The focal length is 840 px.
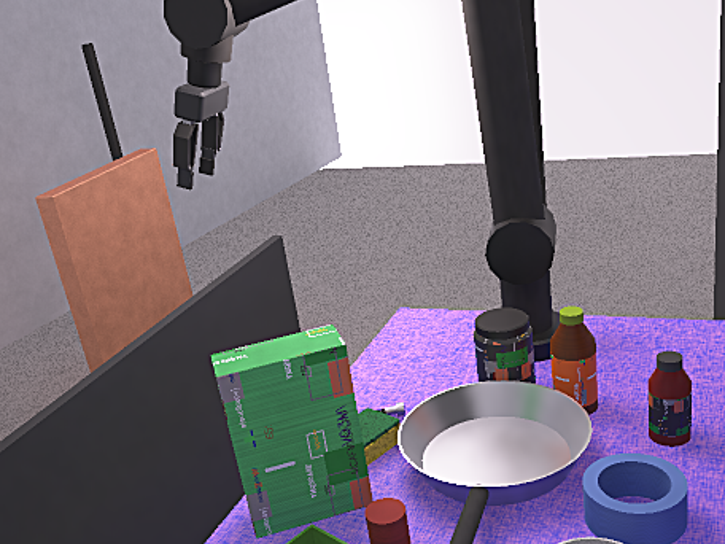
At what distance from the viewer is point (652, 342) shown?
1290mm

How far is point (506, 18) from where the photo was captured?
1.132 m

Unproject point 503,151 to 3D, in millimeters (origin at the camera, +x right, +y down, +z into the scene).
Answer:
(197, -167, 1196)

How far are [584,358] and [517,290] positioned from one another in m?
0.199

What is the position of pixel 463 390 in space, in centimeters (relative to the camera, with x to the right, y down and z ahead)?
(13.9, 16.4, 116.2)

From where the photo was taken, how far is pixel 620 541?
0.887 m

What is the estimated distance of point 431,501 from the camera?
1008mm

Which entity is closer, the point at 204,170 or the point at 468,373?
the point at 468,373

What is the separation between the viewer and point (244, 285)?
1.482 meters

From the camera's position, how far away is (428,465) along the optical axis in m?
1.071

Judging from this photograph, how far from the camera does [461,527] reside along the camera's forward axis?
33.98 inches

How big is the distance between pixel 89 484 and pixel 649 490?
72.3cm

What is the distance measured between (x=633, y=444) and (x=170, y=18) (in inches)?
33.82

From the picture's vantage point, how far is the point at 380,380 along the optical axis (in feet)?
4.273

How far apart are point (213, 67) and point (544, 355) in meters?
0.658

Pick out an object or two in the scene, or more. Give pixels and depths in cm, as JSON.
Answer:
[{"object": "cylinder", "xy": [388, 527], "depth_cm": 91.1}, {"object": "box", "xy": [294, 428], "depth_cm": 95.4}, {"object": "bottle", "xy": [670, 401], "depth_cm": 101.9}]
